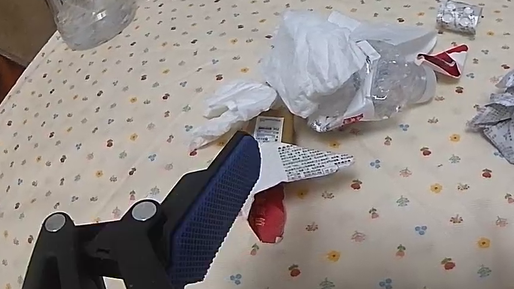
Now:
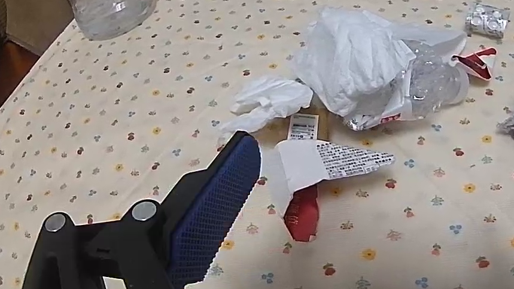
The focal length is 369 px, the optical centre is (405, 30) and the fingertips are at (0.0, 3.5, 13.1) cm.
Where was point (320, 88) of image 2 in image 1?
[283, 90]
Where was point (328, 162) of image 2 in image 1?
[288, 164]
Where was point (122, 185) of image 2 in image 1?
[102, 191]
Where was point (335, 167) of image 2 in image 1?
[294, 169]
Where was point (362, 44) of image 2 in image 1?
[318, 46]
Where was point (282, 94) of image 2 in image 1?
[248, 97]
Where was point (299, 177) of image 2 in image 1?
[261, 179]
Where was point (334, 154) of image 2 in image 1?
[294, 156]
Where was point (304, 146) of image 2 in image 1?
[267, 149]
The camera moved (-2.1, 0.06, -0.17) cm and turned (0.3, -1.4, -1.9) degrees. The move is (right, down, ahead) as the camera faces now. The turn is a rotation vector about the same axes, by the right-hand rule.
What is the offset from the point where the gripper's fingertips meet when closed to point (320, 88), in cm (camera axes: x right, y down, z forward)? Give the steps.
In image 1: (283, 90)
Lens distortion: too large to triangulate
Estimated depth ≈ 24.0 cm
Right of the camera ≈ -5.7 cm
Down from the camera ≈ 3.9 cm
Offset = (right, down, depth) − fingertips = (-5.7, 3.9, 24.0) − (0.0, 3.5, 13.1) = (-5.7, 0.4, 10.9) cm
Is that point where the fingertips would close? no
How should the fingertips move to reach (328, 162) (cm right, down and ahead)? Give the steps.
In image 1: (288, 164)
Lens distortion: too large to triangulate
Estimated depth ≈ 19.3 cm
Right of the camera ≈ -4.3 cm
Down from the camera ≈ 7.4 cm
Offset = (right, down, depth) − fingertips = (-4.3, 7.4, 19.3) − (0.0, 3.5, 13.1) = (-4.3, 3.9, 6.2) cm
Is that point where the fingertips would close? no
